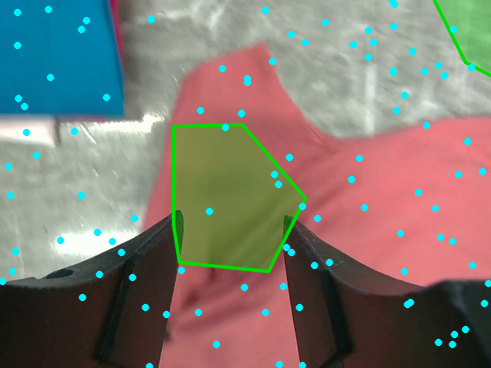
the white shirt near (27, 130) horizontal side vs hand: left
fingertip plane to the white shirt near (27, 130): 73mm
